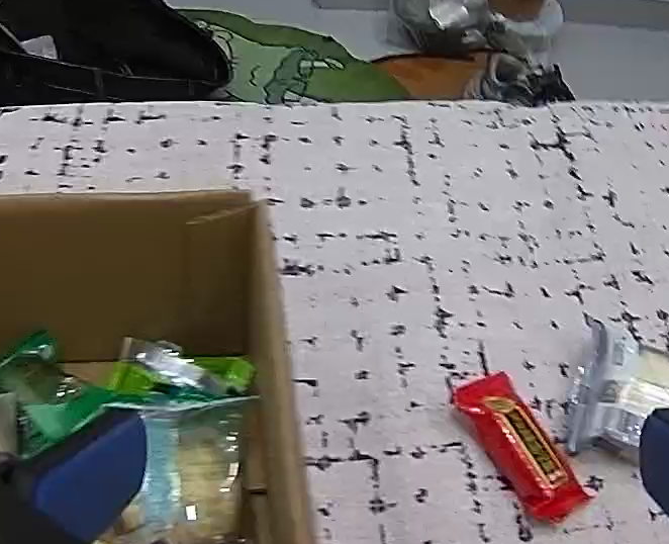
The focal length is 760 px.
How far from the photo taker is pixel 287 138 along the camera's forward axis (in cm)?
43.1

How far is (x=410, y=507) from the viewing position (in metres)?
0.30

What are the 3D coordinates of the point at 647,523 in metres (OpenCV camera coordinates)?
(0.136, 0.113, 0.299)

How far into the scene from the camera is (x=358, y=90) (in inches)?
48.07

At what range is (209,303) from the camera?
31.2cm

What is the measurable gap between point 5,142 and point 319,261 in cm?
20.8

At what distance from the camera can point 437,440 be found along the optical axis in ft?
1.05

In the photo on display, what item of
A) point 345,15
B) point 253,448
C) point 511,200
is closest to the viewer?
point 253,448

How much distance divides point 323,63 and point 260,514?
1.07 m

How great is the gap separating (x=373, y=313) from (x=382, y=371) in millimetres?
33

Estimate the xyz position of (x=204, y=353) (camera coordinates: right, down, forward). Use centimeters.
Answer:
(-5.8, 3.6, 33.3)

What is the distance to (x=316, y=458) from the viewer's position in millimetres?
320

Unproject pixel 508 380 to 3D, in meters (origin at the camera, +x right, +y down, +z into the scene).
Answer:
(0.078, 0.049, 0.329)

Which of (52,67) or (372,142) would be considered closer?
(372,142)

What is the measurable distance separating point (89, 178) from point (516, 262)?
24.4 centimetres

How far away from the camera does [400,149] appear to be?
0.44 metres

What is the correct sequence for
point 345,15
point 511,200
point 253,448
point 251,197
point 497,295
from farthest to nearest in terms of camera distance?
point 345,15
point 511,200
point 497,295
point 253,448
point 251,197

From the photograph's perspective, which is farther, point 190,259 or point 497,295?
point 497,295

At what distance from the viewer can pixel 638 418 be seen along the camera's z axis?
30.6 centimetres

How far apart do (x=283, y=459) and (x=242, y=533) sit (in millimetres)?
77

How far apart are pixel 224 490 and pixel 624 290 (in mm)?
236

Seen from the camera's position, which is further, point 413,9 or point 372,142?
point 413,9

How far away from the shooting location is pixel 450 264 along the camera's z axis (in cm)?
39.0
